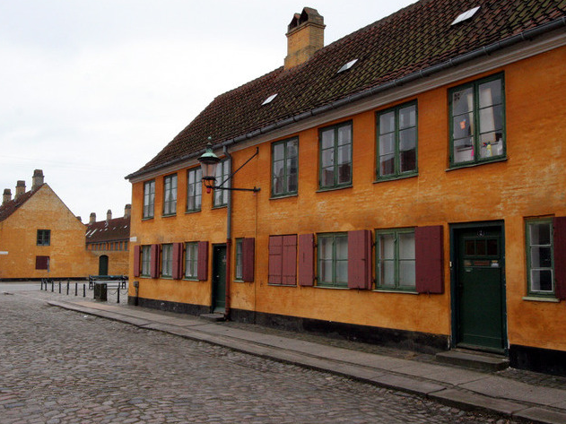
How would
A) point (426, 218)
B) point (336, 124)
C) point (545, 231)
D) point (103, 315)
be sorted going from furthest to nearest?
1. point (103, 315)
2. point (336, 124)
3. point (426, 218)
4. point (545, 231)

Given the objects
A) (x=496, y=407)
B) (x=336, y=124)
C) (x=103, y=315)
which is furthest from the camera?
(x=103, y=315)

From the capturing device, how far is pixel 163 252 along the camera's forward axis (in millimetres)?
19895

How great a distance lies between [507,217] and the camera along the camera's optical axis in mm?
9161

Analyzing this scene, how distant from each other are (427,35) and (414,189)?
3891mm

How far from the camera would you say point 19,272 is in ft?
151

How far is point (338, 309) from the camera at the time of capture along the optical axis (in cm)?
1220

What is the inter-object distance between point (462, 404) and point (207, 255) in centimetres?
1116

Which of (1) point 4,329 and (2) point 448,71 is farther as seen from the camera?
(1) point 4,329

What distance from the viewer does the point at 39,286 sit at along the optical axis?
37776 millimetres

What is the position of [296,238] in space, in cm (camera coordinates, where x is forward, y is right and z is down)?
(1354, 33, 67)

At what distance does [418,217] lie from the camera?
10.6 m

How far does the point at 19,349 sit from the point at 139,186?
12.0 metres

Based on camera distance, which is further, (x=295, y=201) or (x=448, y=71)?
(x=295, y=201)

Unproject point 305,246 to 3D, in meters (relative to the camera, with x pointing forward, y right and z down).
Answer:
(13.13, 0.53, 0.84)

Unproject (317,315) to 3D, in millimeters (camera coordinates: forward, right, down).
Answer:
(12801, 790, 2431)

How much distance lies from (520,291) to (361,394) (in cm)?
325

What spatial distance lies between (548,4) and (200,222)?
1149 cm

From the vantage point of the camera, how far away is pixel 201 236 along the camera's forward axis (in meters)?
17.5

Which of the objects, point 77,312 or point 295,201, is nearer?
point 295,201

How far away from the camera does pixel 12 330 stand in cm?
1345

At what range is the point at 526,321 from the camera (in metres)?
8.78

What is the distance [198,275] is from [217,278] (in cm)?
75
